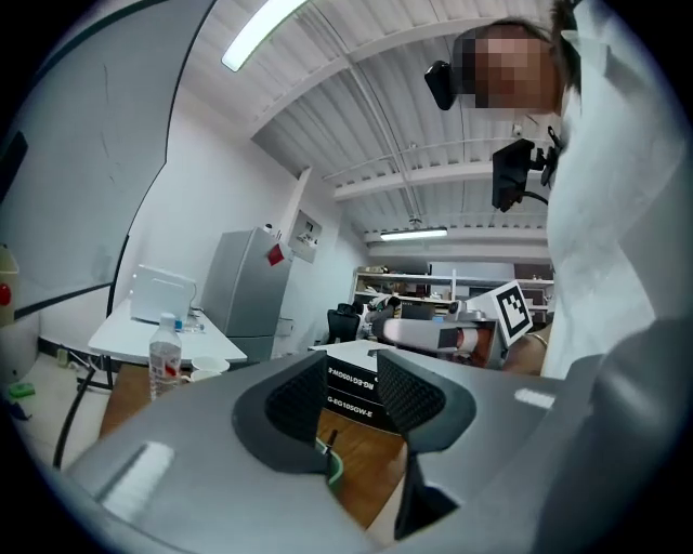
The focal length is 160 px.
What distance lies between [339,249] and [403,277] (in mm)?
1455

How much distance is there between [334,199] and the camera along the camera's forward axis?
283.1 centimetres

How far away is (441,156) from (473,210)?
4.441ft

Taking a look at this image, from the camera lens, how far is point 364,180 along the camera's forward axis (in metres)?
2.522

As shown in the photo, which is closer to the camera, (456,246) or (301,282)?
(301,282)

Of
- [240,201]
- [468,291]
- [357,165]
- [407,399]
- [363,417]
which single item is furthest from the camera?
[468,291]

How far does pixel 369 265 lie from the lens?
462.8cm

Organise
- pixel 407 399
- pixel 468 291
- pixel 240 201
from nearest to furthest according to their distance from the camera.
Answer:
1. pixel 407 399
2. pixel 240 201
3. pixel 468 291

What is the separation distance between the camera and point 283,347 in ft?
6.391

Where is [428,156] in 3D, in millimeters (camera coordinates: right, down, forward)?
(1071, -1577, 1774)

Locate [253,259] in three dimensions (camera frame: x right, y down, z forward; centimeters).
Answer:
(-73.8, -11.8, 117.8)

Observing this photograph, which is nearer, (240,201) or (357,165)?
(240,201)

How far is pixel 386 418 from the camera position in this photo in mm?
358

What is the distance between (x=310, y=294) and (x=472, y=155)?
298.9cm

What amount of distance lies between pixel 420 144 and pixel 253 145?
213.6 cm

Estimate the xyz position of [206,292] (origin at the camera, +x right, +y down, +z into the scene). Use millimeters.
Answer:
(-1299, 171, 1220)

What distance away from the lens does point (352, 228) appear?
3.603 m

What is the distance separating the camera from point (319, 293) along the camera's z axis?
2.634 metres

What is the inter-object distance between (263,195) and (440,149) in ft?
7.667

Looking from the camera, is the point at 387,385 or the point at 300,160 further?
the point at 300,160

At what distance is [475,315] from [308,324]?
96.71 inches

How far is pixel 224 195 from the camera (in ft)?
4.677

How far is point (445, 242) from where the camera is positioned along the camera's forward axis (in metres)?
3.513
